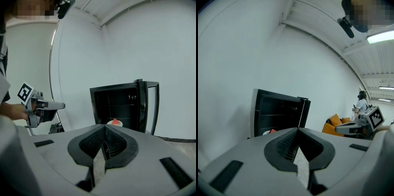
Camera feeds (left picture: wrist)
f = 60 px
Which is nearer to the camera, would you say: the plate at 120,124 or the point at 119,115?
The plate at 120,124.

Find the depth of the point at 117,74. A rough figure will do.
Approximately 99 cm.

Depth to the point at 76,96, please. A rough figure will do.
Approximately 77 cm.

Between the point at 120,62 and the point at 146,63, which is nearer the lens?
The point at 146,63.

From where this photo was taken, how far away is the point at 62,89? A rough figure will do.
Approximately 66 cm.

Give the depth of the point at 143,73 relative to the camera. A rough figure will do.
Approximately 67 cm.

